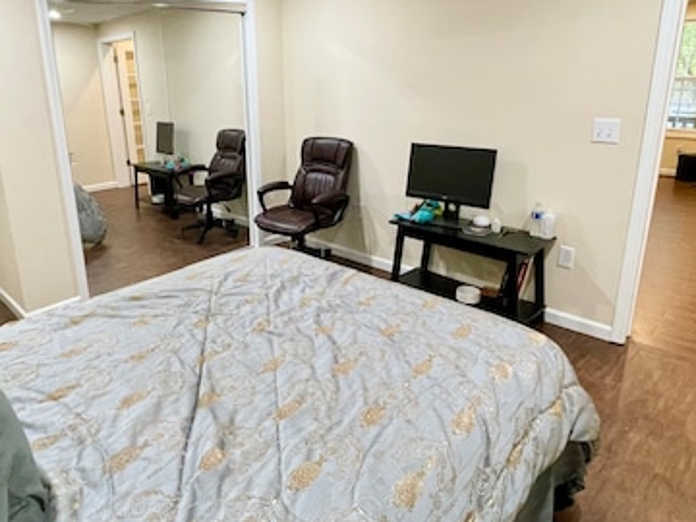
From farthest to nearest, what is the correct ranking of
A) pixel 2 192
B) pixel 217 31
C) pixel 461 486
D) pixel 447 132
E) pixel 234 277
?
1. pixel 217 31
2. pixel 447 132
3. pixel 2 192
4. pixel 234 277
5. pixel 461 486

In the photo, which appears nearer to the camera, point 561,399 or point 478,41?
point 561,399

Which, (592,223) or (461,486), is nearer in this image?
(461,486)

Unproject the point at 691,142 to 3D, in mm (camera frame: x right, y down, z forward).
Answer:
(4579, -1679, 7310)

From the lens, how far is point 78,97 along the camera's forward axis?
539 cm

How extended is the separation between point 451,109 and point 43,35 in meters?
2.60

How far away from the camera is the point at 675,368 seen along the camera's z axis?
9.61ft

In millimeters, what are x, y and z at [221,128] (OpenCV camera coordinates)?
(-1258, -1308, 4683)

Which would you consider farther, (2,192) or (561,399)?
(2,192)

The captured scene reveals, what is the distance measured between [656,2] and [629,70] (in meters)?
0.32

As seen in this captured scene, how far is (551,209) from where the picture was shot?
314 centimetres

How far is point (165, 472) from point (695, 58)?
8309mm

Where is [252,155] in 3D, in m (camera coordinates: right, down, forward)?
(-0.85, -0.93, 4.21)

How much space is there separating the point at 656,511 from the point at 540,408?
0.80m

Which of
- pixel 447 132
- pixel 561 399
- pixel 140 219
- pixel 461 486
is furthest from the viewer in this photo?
pixel 140 219

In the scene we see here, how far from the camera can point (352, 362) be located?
1.65m

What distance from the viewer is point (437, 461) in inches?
51.2

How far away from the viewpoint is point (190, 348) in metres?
1.69

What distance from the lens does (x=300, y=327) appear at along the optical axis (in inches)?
73.1

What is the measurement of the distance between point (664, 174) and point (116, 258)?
24.0ft

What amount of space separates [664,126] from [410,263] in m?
1.80

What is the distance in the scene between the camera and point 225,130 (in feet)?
15.1

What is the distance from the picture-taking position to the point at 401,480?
1.23 m
